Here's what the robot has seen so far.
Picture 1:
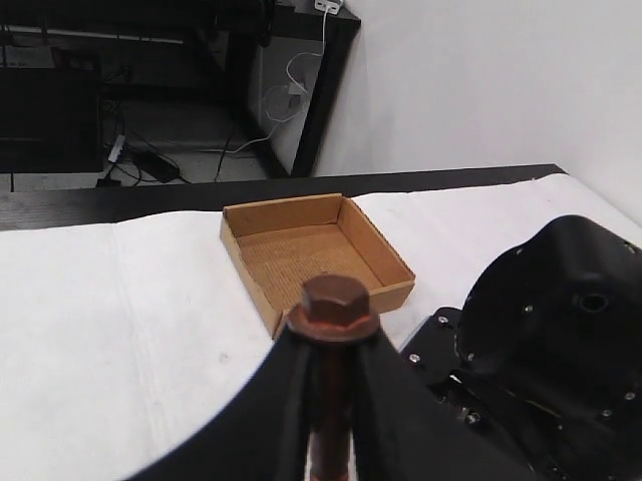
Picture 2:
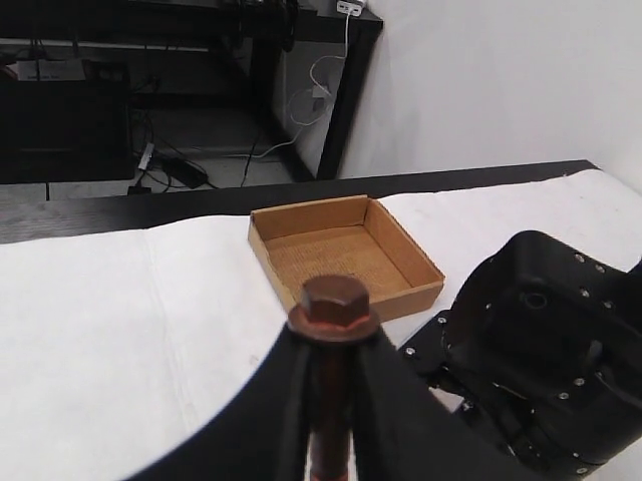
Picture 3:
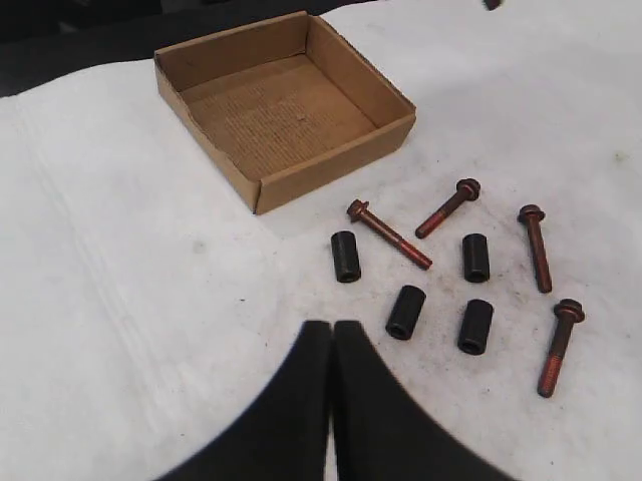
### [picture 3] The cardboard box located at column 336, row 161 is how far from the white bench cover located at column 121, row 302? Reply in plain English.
I'd say 0.177 meters.

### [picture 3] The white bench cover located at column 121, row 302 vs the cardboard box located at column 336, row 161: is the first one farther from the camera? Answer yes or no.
no

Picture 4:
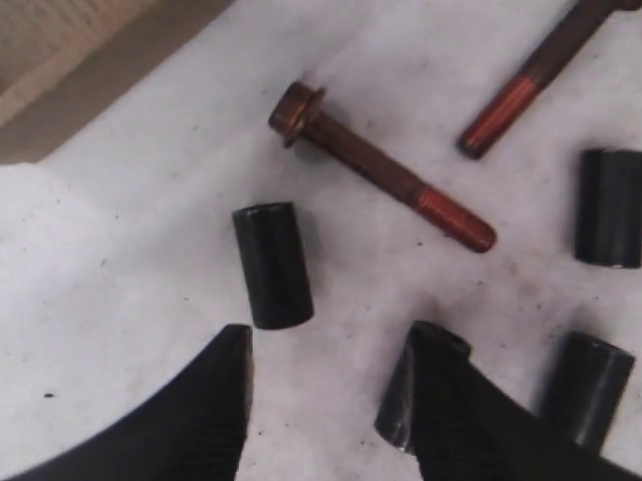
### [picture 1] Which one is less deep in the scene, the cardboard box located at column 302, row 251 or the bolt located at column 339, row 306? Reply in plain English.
The bolt, by the look of it.

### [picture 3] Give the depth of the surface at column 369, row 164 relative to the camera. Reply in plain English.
About 0.417 meters.

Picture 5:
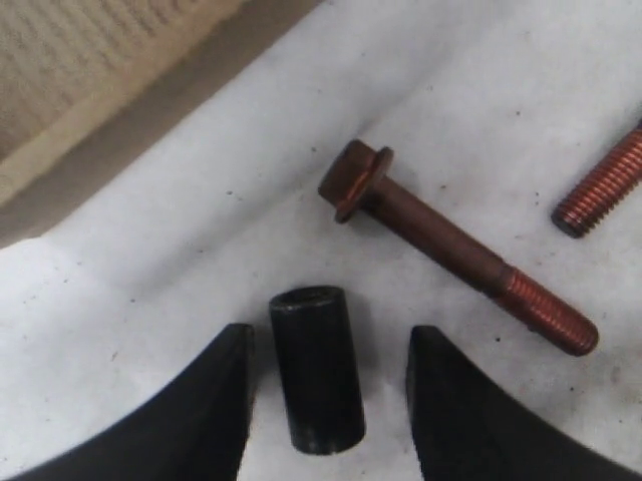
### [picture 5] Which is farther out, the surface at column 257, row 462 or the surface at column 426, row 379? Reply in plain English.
I think the surface at column 257, row 462.

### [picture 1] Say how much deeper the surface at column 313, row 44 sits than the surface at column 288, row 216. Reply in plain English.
I'd say 0.946 meters.

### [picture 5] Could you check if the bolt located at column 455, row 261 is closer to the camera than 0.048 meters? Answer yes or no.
no

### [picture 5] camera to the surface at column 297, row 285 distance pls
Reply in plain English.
Looks like 0.123 meters.

